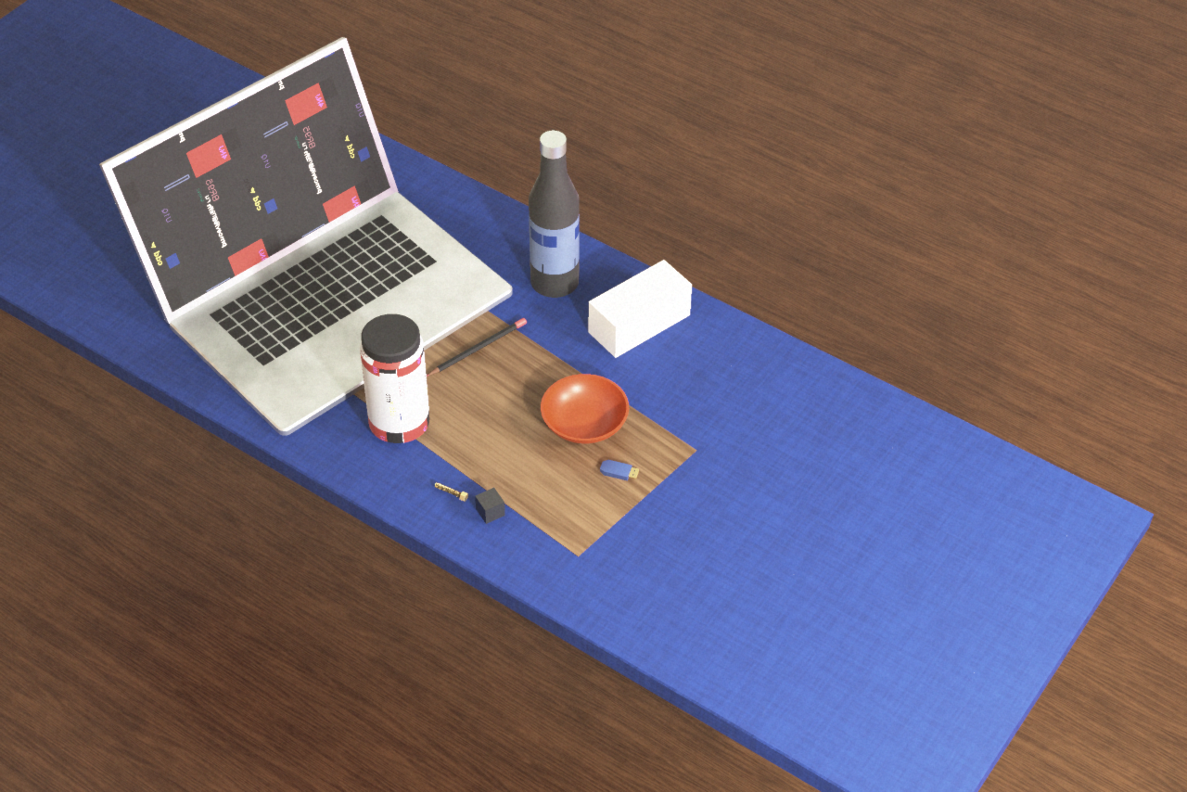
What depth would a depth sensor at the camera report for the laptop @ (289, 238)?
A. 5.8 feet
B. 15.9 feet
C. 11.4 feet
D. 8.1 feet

D

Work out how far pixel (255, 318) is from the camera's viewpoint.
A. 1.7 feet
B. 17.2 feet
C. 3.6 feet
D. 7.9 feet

D

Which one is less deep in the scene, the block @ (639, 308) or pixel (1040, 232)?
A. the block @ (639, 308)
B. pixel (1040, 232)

A

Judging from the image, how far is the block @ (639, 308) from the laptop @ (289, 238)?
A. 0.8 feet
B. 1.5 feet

B

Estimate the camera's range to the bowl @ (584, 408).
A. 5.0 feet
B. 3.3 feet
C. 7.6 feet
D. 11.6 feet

C

